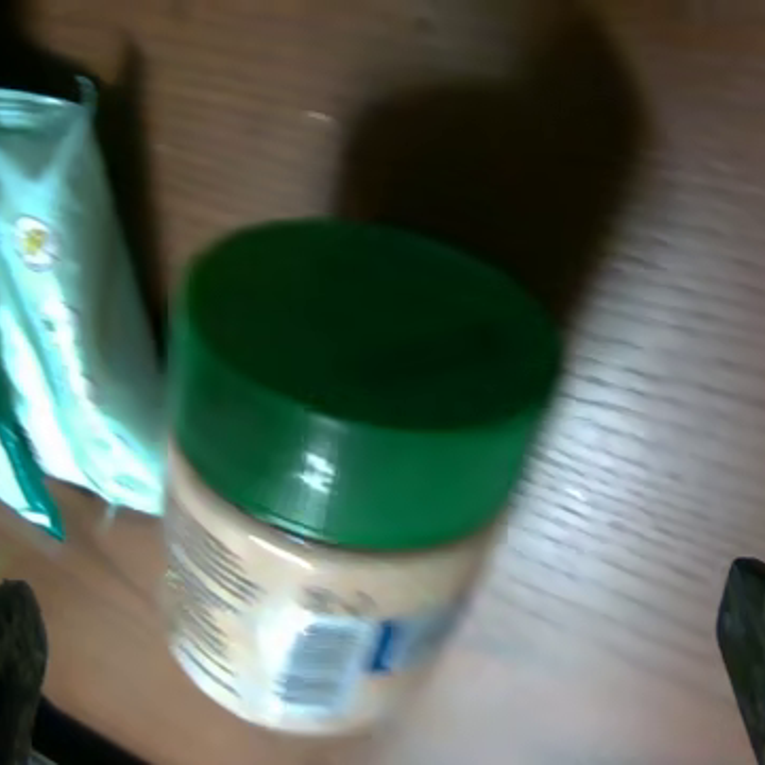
Input: Distance of the green lid from the lens? (Unit: cm) Leave out the unit.
Output: 10.3
Input: teleop here, will the green lid fit between the pads at 3 cm open? Return a boolean.
Output: false
